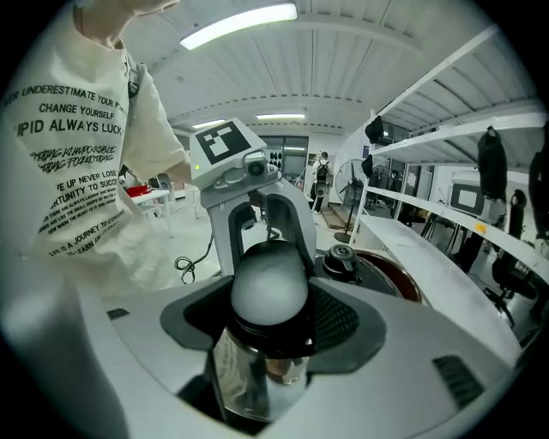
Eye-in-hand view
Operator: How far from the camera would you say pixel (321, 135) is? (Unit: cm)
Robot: about 407.3 cm
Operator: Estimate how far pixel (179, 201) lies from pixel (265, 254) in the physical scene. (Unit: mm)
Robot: about 5507 mm
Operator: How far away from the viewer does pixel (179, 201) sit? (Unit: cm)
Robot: about 432.5 cm
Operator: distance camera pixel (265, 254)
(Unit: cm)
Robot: about 11.3 cm
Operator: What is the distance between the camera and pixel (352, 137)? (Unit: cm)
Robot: about 356.3 cm
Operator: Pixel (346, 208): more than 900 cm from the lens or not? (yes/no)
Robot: no
